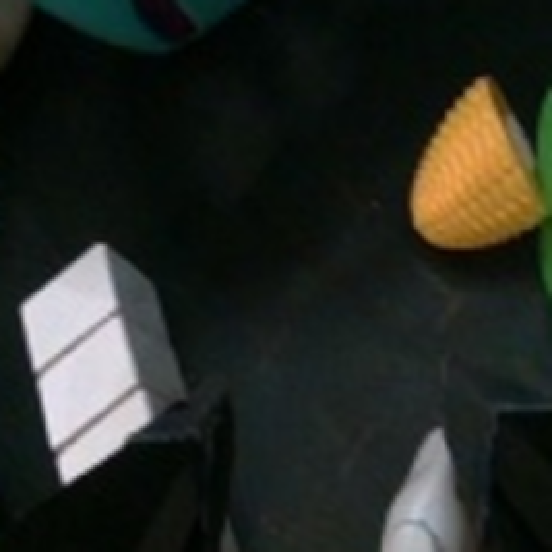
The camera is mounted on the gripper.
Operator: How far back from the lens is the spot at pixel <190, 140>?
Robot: approx. 0.297m
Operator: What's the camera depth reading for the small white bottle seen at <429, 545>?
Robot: approx. 0.163m
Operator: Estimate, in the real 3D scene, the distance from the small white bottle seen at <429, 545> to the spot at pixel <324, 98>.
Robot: approx. 0.152m
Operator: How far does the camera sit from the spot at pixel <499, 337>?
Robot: approx. 0.233m
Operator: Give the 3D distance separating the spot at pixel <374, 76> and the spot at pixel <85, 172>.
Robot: approx. 0.127m
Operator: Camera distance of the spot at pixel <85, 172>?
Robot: approx. 0.313m
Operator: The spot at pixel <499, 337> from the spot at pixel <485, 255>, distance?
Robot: approx. 0.022m
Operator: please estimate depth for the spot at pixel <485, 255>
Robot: approx. 0.242m
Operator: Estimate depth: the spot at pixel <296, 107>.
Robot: approx. 0.283m
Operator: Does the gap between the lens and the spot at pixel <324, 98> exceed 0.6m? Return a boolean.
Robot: false
